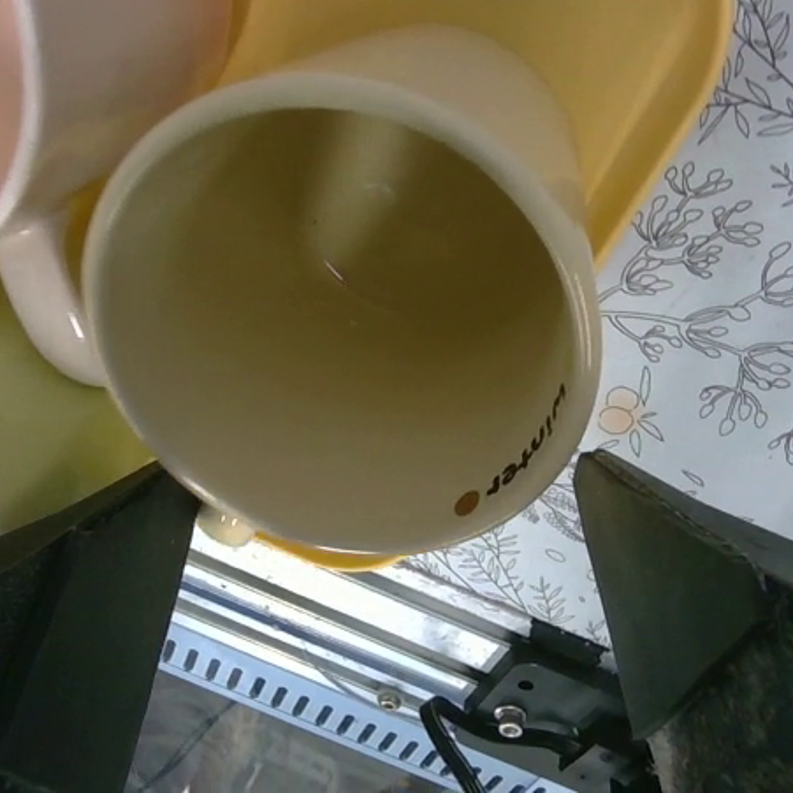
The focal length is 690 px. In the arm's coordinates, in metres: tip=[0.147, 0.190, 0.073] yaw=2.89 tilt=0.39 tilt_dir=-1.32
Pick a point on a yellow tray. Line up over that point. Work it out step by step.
Yellow tray: pixel (625, 29)
Going straight down, the gripper lands at: (433, 327)
Offset right in the image ≈ 0.042 m
Offset up in the image ≈ 0.082 m
Image right, in the arm's axes = (cos(yaw), sin(yaw)) = (cos(2.89), sin(2.89)) = (-0.969, 0.249)
Image up, in the arm's axes = (-sin(yaw), cos(yaw)) = (-0.249, -0.969)
Move = offset right * image right + offset up * image up = 0.042 * (-0.969, 0.249) + 0.082 * (-0.249, -0.969) = (-0.061, -0.069) m
New position = tip + move = (0.147, 0.190) + (-0.061, -0.069) = (0.086, 0.121) m
Distance to move = sqrt((-0.061)^2 + (-0.069)^2) = 0.092 m
Lined up before the move (within 0.02 m)? 0.092 >= 0.02, so no
